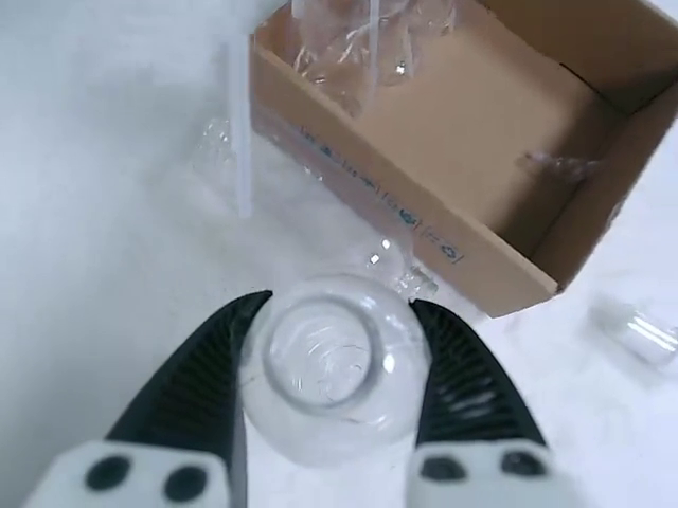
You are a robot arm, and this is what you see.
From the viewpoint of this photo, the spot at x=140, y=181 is 21.8 cm away.
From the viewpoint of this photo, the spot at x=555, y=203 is 24.4 cm away.
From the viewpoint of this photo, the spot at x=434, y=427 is 8.8 cm away.
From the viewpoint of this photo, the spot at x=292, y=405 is 11.0 cm away.
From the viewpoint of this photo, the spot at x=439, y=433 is 8.6 cm away.
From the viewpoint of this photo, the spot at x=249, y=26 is 25.5 cm away.
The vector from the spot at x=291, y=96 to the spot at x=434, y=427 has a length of 15.1 cm.
